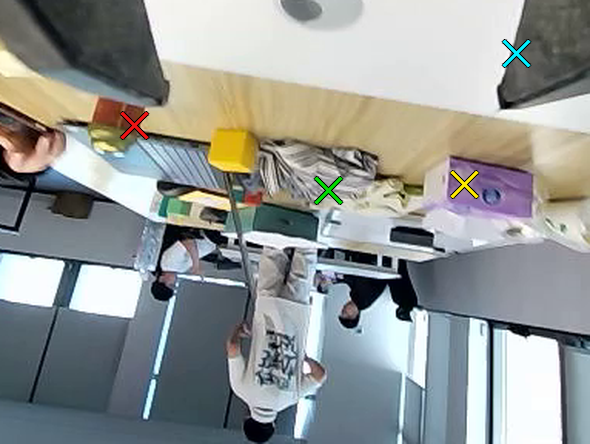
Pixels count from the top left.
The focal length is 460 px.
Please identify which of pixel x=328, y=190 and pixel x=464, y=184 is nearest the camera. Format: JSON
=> {"estimate": "pixel x=464, y=184"}
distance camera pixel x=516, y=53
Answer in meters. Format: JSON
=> {"estimate_m": 0.081}
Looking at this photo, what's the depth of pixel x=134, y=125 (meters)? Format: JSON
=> {"estimate_m": 0.522}
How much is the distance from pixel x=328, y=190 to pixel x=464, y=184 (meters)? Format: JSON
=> {"estimate_m": 0.210}
